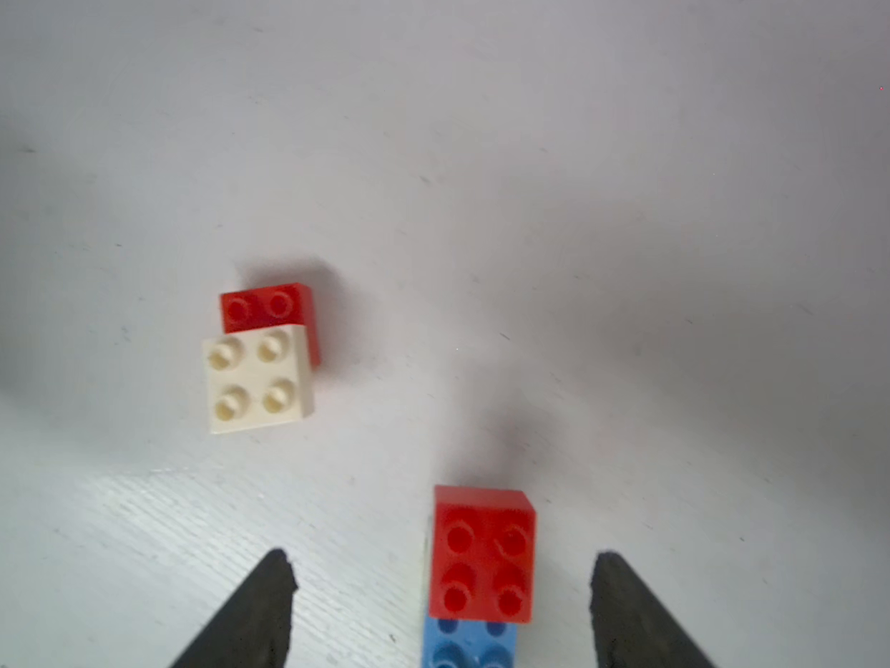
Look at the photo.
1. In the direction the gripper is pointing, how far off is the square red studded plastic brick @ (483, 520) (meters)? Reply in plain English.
The approach-axis offset between the TCP and the square red studded plastic brick @ (483, 520) is 0.042 meters.
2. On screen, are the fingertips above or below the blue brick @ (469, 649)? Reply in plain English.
The fingertips appear above the blue brick @ (469, 649) in the image.
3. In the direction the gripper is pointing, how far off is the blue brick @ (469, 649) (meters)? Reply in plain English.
The approach-axis offset between the TCP and the blue brick @ (469, 649) is 0.034 meters.
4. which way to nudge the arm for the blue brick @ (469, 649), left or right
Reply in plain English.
Measured against the claw, the blue brick @ (469, 649) lies right.
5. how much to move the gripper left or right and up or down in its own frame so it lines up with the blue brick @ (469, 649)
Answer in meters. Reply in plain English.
The alignment correction needed for the blue brick @ (469, 649) in the gripper's own frame is 0.013 meters to the right and 0.080 meters down.
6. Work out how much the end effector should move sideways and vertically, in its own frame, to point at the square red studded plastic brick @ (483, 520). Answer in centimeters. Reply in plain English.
Aligning the claw with the square red studded plastic brick @ (483, 520) in the gripper frame takes 1.6 centimeters to the right and 3.2 centimeters down.
